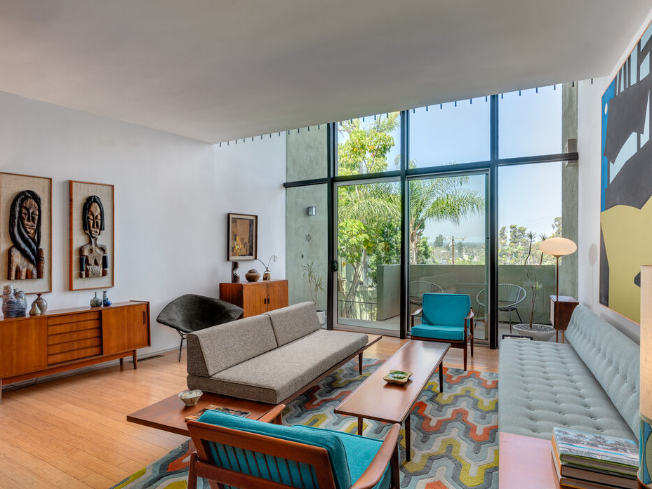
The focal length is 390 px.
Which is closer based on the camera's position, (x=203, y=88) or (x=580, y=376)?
(x=580, y=376)

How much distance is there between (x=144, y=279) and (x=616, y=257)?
4954 millimetres

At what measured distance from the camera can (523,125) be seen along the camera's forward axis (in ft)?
17.0

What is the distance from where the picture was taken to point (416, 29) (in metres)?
2.57

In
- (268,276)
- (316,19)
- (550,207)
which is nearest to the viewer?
(316,19)

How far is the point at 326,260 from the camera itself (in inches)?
263

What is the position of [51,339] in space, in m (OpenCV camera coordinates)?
(-2.62, 0.91, 3.83)

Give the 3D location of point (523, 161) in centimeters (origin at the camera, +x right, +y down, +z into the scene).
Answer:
(259, -109, 513)

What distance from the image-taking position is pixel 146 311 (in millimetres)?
4609

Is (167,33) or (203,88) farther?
(203,88)

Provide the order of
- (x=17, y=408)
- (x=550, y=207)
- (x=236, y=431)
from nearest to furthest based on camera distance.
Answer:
1. (x=236, y=431)
2. (x=17, y=408)
3. (x=550, y=207)

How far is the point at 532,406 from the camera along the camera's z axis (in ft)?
7.63

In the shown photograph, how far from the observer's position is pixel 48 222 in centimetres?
409

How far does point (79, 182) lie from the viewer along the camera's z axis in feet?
14.2

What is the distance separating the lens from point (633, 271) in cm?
270

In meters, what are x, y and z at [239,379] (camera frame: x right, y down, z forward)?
(-0.61, 0.95, 2.80)

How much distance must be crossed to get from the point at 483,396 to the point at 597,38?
2.92 meters

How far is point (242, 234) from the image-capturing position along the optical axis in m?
6.28

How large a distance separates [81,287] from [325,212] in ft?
12.1

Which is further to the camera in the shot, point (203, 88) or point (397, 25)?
point (203, 88)

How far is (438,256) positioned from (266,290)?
8.61 ft

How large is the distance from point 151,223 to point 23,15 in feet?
9.48

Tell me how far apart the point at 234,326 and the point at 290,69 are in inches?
86.0
